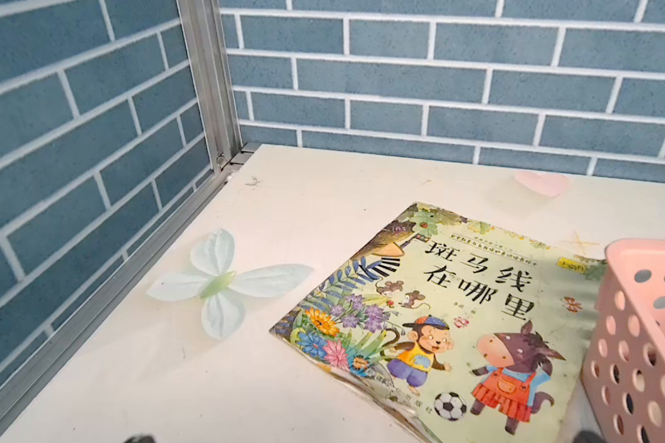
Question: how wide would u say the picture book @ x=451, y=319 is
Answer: Around 16.7 centimetres.

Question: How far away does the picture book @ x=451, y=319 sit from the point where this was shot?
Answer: Around 28.0 centimetres.

